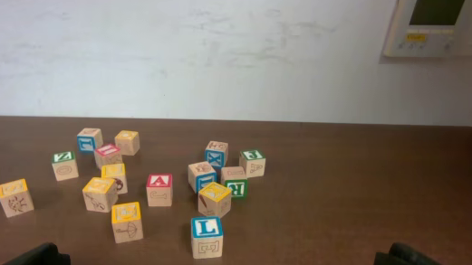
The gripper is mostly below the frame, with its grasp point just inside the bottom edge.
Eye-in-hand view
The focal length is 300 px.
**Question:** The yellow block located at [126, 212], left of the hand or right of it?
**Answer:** left

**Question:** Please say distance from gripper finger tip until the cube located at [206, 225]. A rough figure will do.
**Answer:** 214 mm

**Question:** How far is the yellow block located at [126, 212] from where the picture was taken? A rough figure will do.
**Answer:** 322 mm

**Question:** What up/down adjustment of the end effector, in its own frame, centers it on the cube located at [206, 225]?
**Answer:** down by 124 mm

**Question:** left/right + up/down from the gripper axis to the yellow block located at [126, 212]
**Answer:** left by 87 mm, then down by 122 mm

